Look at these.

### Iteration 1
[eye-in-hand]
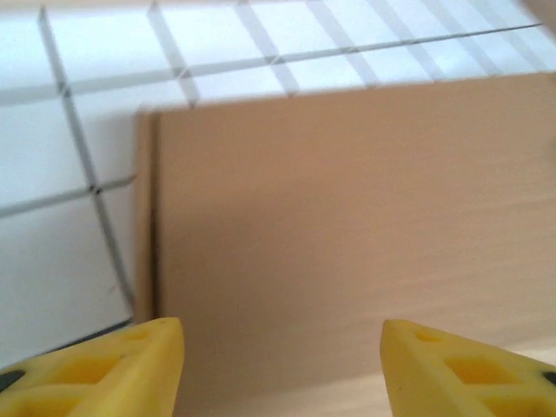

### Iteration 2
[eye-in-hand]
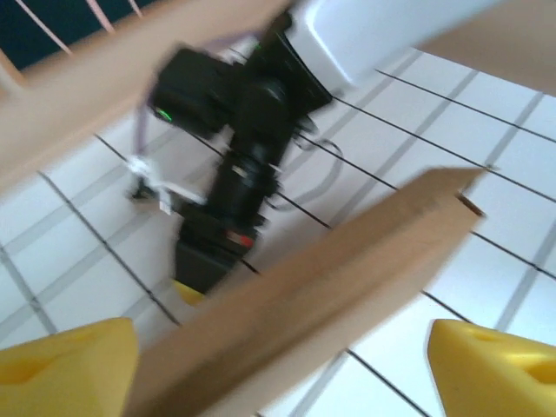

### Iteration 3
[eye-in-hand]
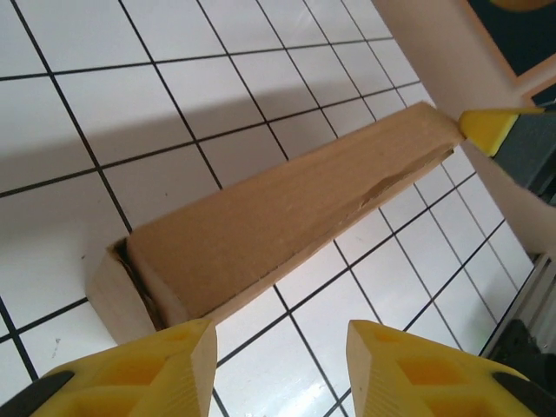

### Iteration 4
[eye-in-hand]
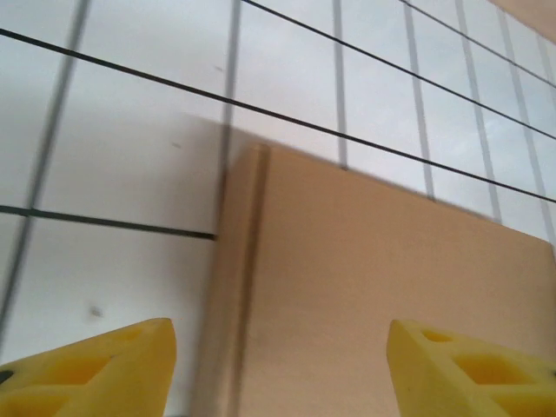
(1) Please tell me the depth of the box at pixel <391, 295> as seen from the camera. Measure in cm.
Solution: As far as I can tell, the box at pixel <391, 295> is 20.0 cm from the camera.
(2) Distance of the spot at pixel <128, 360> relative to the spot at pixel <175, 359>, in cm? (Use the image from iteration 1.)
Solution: The 3D distance between the spot at pixel <175, 359> and the spot at pixel <128, 360> comes to 2.2 cm.
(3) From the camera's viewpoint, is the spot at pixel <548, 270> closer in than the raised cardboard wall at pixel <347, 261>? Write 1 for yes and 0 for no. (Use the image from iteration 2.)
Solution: 0
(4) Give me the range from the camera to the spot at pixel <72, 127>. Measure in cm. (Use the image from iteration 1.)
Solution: The spot at pixel <72, 127> is at a depth of 26.8 cm.
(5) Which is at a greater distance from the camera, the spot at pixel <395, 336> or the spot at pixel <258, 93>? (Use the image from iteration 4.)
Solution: Measured from the camera, the farther of the spot at pixel <395, 336> and the spot at pixel <258, 93> is the spot at pixel <258, 93>.
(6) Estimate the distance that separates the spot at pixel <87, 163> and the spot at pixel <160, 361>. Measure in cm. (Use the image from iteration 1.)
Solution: A straight line from the spot at pixel <87, 163> to the spot at pixel <160, 361> would be 22.5 cm long.
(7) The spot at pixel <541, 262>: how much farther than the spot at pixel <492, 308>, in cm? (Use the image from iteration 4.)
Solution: Along the optical axis, the spot at pixel <541, 262> is offset behind the spot at pixel <492, 308> by 4.4 cm.
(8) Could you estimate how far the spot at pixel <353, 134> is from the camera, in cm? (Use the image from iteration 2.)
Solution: In camera coordinates, the spot at pixel <353, 134> has a depth of 50.1 cm.
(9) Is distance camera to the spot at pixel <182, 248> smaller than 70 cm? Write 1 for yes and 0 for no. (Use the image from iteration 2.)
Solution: 1
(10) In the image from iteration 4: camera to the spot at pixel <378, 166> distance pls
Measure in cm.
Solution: The spot at pixel <378, 166> appears at a camera distance of 29.8 cm.
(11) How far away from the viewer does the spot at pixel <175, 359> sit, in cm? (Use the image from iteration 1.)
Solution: In camera coordinates, the spot at pixel <175, 359> has a depth of 8.8 cm.
